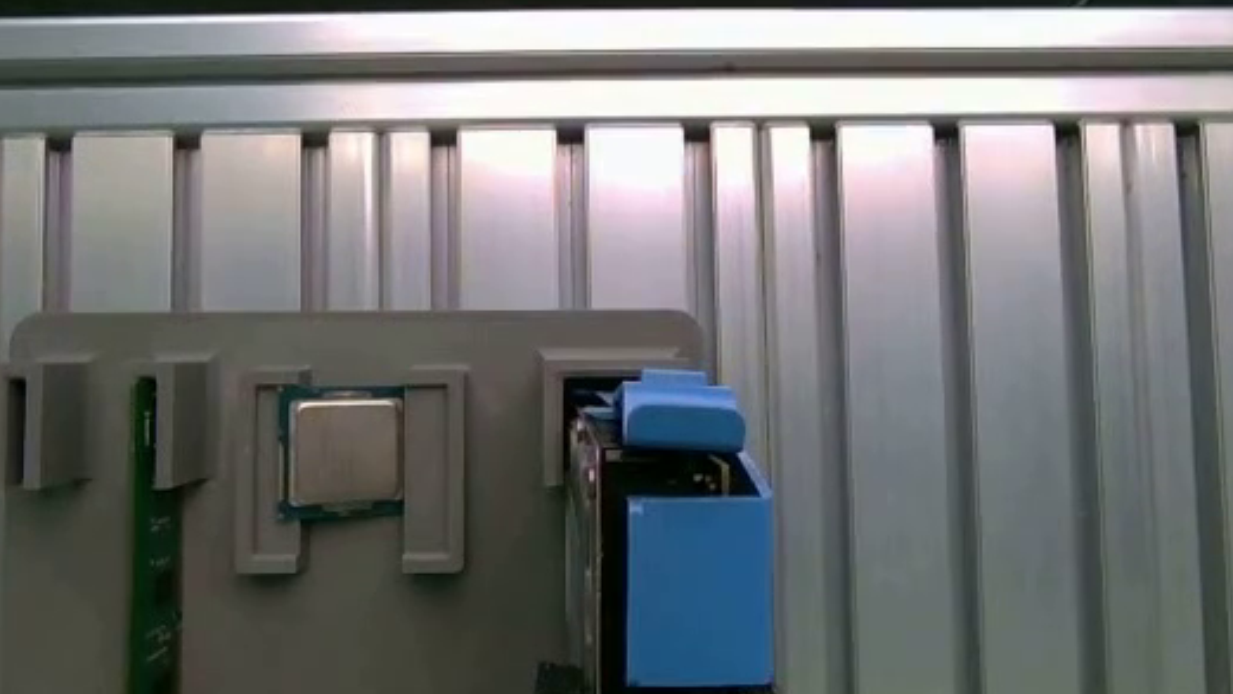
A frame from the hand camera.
Depth reading at the small square silver processor chip?
=> 26.3 cm
Planning a pinch grasp on the small square silver processor chip: how wide is it?
=> 3.1 cm
